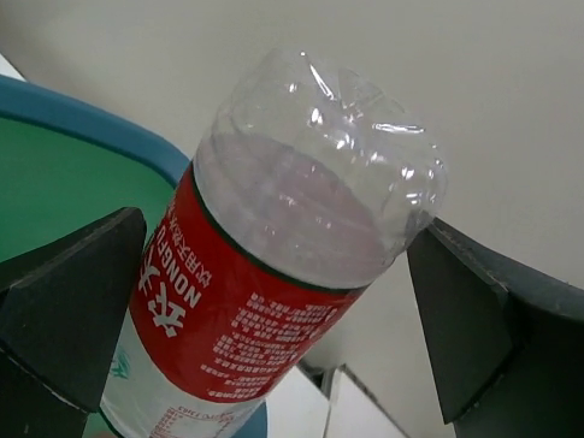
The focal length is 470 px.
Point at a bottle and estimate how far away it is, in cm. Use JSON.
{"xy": [313, 179], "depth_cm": 11.0}
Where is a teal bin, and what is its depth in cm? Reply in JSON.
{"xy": [7, 148], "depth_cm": 24.1}
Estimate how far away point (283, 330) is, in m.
0.118
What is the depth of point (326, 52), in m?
0.532
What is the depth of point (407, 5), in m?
0.490
